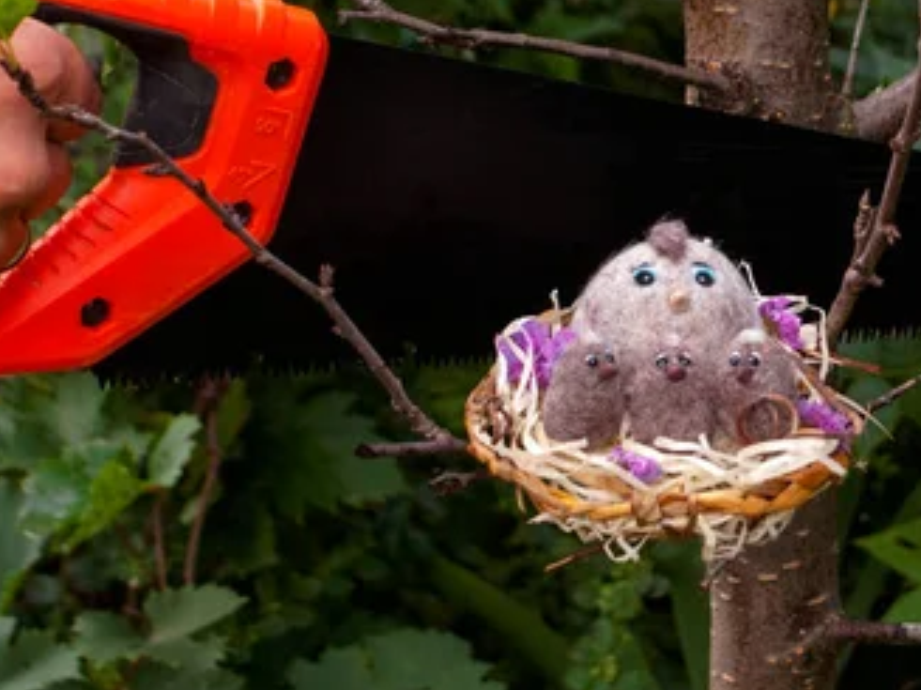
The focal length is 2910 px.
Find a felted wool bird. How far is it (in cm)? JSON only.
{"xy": [668, 328], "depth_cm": 82.6}
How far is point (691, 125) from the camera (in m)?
0.978
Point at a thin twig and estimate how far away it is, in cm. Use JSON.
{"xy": [252, 246], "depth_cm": 83.4}
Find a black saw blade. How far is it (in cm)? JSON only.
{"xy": [598, 176], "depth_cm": 99.3}
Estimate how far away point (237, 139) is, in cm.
93.5
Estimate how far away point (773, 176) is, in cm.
98.3
